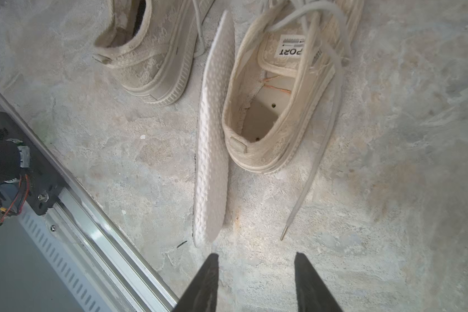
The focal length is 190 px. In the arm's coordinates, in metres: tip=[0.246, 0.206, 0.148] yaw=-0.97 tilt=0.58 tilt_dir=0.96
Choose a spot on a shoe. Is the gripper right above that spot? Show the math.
Shoe: at (144, 46)
Going straight down, the gripper lands at: (281, 209)
Error right in the image ≈ -0.134 m
Error up in the image ≈ 0.161 m
Image right, in the arm's axes = (cos(yaw), sin(yaw)) = (cos(-0.97), sin(-0.97)) = (0.565, -0.825)
Image up, in the arm's axes = (-sin(yaw), cos(yaw)) = (0.825, 0.565)
Move = error right · image right + error up · image up = -0.134 · (0.565, -0.825) + 0.161 · (0.825, 0.565) = (0.057, 0.202) m
New position = tip + move = (0.246, 0.206) + (0.057, 0.202) = (0.303, 0.408) m
Distance to move = √(0.057² + 0.202²) = 0.210 m
Lined up (within 0.02 m)? 0.210 ≥ 0.02, so no
